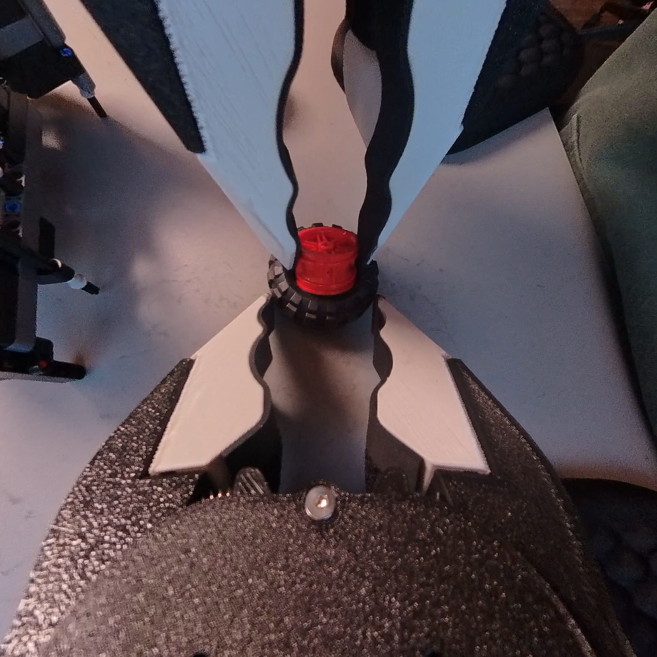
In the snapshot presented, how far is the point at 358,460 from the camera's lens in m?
0.139

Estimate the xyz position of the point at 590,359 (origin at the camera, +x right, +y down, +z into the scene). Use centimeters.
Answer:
(15.6, 1.8, 16.4)

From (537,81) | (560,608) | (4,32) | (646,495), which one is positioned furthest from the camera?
(537,81)

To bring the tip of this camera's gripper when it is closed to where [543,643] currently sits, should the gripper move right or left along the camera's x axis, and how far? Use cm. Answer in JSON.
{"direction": "right", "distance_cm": 2.9}

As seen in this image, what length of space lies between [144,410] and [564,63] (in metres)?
0.325

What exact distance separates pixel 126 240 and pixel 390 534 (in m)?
0.183

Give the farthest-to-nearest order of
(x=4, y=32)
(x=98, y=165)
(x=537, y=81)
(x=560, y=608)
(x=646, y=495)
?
(x=537, y=81)
(x=98, y=165)
(x=646, y=495)
(x=4, y=32)
(x=560, y=608)

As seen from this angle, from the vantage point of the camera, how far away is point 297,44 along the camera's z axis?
0.057 metres

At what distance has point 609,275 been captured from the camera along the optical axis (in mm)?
180

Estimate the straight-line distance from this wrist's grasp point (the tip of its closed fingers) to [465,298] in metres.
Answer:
0.083

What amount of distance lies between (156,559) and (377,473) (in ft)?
0.363

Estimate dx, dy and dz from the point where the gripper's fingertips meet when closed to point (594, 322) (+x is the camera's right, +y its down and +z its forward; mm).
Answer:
(164, 11, 17)

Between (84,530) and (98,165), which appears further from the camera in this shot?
(98,165)

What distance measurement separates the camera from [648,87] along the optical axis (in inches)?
6.37

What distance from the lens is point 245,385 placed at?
83 mm

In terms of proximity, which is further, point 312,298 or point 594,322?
point 594,322

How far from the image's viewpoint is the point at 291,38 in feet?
0.182

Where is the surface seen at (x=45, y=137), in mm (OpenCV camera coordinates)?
(-167, -113, 163)

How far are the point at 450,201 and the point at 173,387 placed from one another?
0.190 metres

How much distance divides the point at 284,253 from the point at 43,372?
106 millimetres

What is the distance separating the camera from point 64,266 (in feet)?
0.389

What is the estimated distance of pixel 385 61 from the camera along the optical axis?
7.0 cm

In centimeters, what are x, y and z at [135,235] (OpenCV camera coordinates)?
(-10.8, -5.2, 15.4)

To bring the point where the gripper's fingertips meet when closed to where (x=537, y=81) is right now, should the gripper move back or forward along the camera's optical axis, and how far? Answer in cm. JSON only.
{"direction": "forward", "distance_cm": 3.5}

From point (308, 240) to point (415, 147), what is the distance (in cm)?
5.9

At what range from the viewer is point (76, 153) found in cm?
16.2

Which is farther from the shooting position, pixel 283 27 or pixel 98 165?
pixel 98 165
